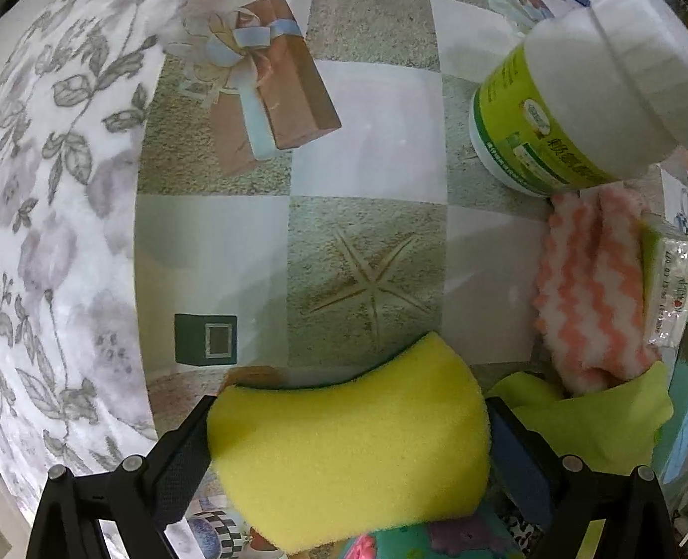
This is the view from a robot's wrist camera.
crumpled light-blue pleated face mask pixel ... Crumpled light-blue pleated face mask not found
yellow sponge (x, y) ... (350,448)
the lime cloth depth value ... 7.8cm
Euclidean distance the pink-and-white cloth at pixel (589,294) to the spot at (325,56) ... 15.3cm
